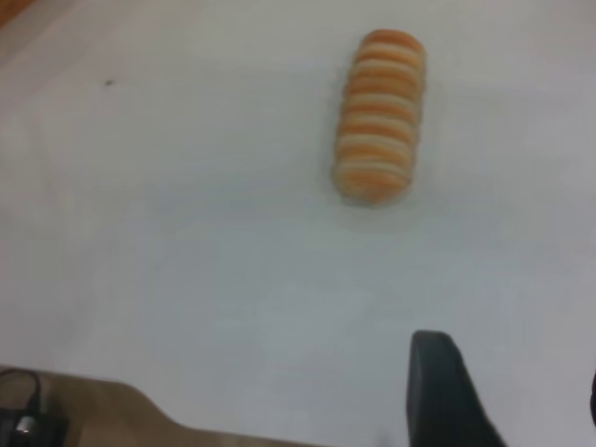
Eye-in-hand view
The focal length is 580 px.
> How much distance separates the camera from the spot at pixel 357,397?
A: 40.0 cm
B: 84.0 cm
A
> what depth is the spot at pixel 203,159 at
A: 78.5 cm
B: 46.6 cm
B
> Distance of the spot at pixel 328,130 relative to the spot at pixel 245,94?
A: 7.6 cm
B: 3.8 cm
A
